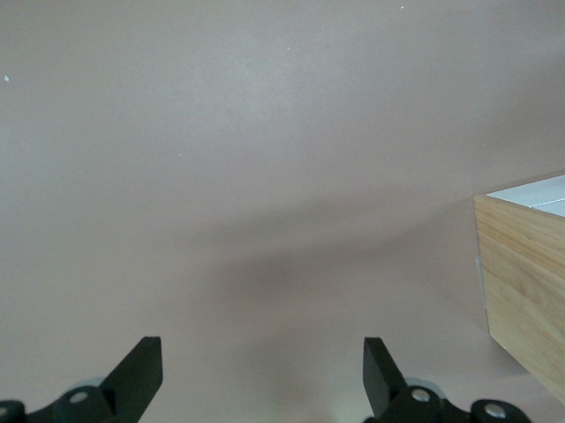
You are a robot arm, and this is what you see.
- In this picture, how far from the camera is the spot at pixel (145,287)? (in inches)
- 22.1 in
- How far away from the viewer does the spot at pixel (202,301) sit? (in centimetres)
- 56.8 cm
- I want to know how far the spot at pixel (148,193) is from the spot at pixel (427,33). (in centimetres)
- 46.9 cm
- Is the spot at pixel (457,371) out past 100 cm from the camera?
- No
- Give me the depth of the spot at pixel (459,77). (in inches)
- 19.4 in
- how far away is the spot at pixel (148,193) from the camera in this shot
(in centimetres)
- 52.4 cm
